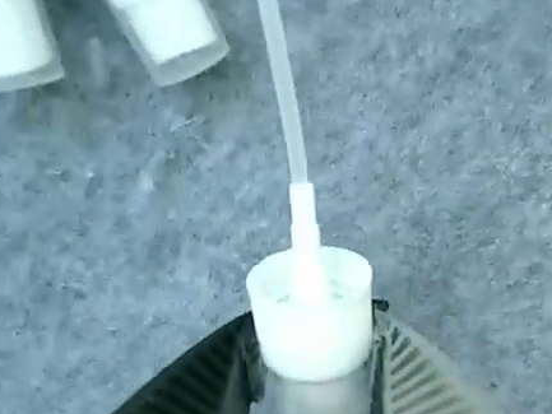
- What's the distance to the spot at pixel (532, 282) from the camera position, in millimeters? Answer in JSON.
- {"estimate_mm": 158}
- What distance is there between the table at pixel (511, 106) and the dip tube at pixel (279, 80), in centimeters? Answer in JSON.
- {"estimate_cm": 5.7}
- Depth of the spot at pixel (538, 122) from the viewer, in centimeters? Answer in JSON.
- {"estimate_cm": 14.1}
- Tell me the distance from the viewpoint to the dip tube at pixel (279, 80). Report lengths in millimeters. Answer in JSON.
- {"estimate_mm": 133}
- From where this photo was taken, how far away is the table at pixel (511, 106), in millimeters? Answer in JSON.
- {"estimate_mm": 139}
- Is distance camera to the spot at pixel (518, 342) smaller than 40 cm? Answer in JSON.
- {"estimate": true}
